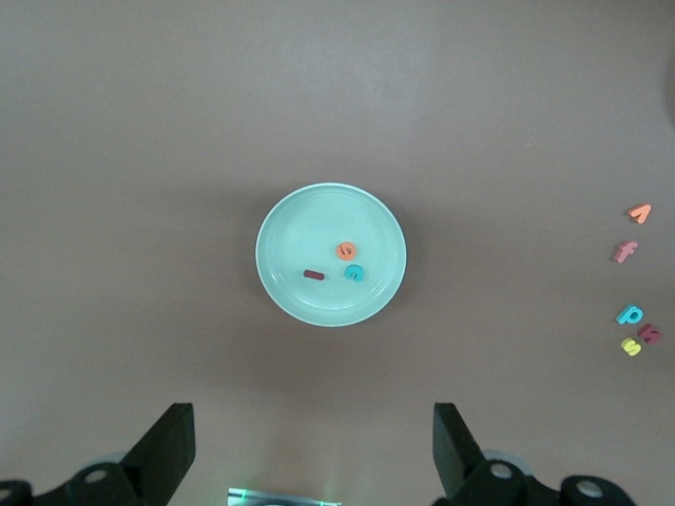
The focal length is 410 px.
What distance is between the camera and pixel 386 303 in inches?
21.84

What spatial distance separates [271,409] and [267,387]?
4.1 centimetres

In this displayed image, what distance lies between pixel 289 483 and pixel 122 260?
0.451 metres

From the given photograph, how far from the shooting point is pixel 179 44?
1.598ft

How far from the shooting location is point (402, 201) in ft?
1.772

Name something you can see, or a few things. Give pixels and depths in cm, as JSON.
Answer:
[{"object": "green plate", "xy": [286, 227], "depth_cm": 54.8}]

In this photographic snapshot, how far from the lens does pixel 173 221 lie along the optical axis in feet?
1.814

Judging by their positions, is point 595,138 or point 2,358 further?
point 2,358

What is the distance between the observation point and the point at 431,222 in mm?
547

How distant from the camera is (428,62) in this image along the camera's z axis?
0.489 m

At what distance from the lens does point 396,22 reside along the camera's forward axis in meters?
0.476

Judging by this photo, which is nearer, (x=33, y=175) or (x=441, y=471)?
(x=441, y=471)

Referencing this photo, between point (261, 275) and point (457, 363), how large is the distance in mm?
318

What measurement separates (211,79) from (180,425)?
46.6cm

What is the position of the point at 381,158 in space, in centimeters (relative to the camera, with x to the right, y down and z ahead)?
(5.2, -12.7, 52.4)

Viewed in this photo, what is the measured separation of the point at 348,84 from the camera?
19.60 inches

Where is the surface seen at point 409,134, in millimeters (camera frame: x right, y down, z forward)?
(87, -155, 514)
